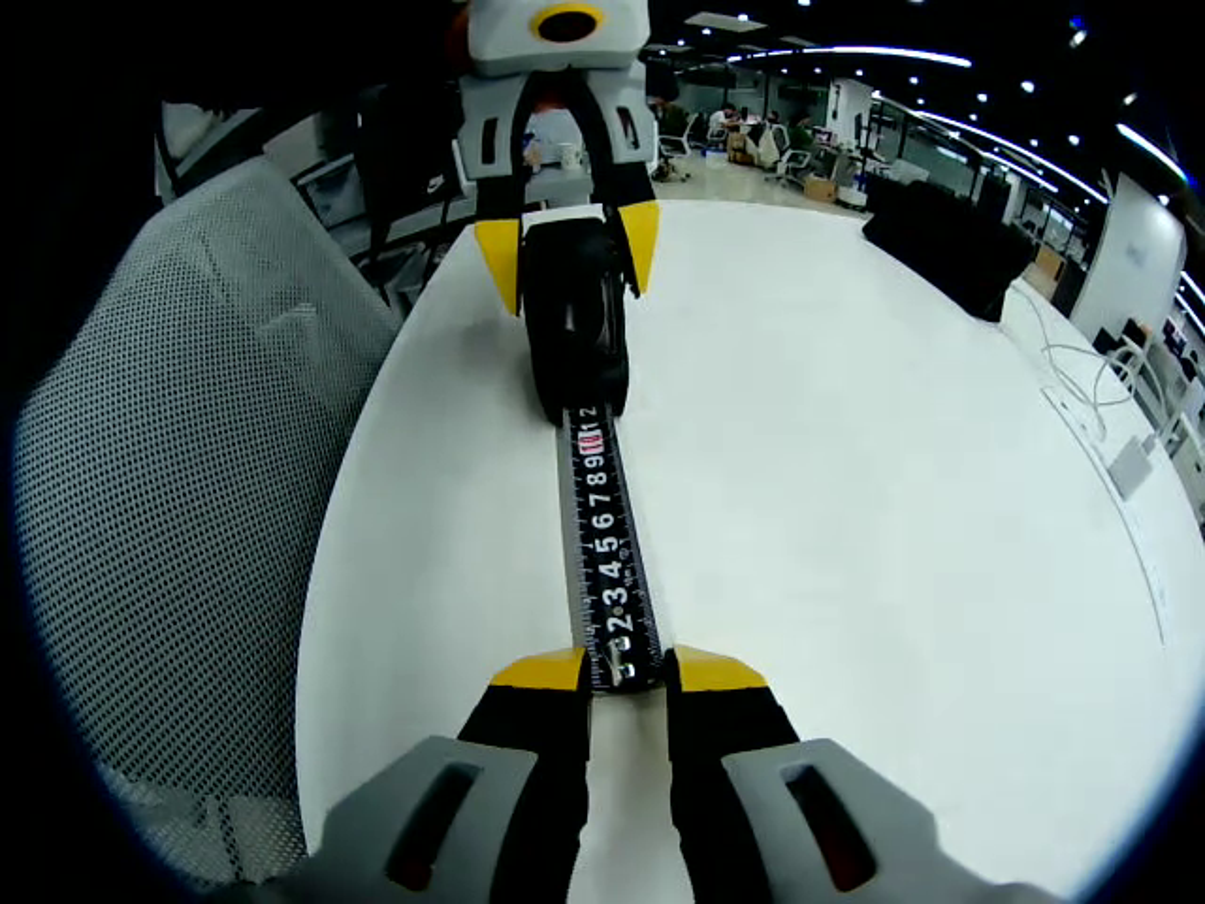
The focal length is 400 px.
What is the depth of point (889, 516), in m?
0.154
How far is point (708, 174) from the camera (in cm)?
357.2
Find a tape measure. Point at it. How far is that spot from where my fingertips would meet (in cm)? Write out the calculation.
Where the fingertips would meet: at (628, 646), depth ~ 12.5 cm
Tape measure: at (612, 584), depth ~ 12.9 cm
Forward = object depth - fingertip depth = 12.9 - 12.5 = 0.4 cm
Right of the fingertips ~ -0.5 cm
Down from the fingertips ~ -2.1 cm
Total distance = sqrt(forward**2 + right**2 + down**2) = sqrt(0.4**2 + (-0.5)**2 + (-2.1)**2) = 2.2 cm
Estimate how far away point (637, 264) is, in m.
0.171
